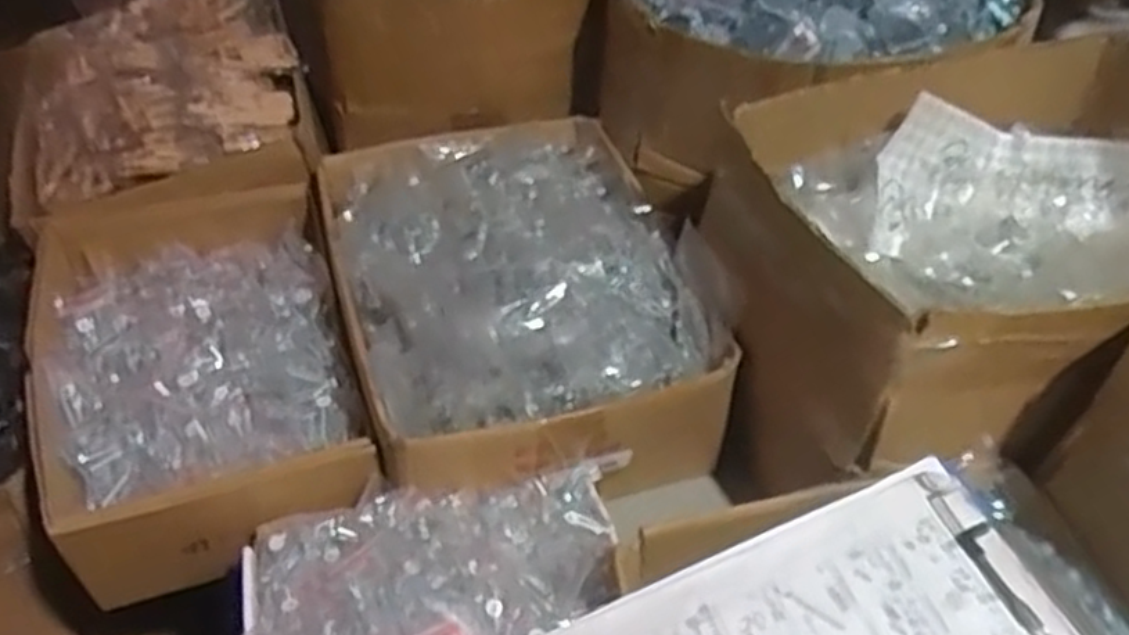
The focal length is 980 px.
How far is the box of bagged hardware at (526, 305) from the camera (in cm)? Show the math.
Edge pixels: (345, 331), (729, 333)
Real size ~ 29.7 cm
Apparent size = sqrt((729 - 345)**2 + (333 - 331)**2) = 384 px
Distance = focal length * real size / apparent size = 980 * 29.7 / 384 = 75.8 cm
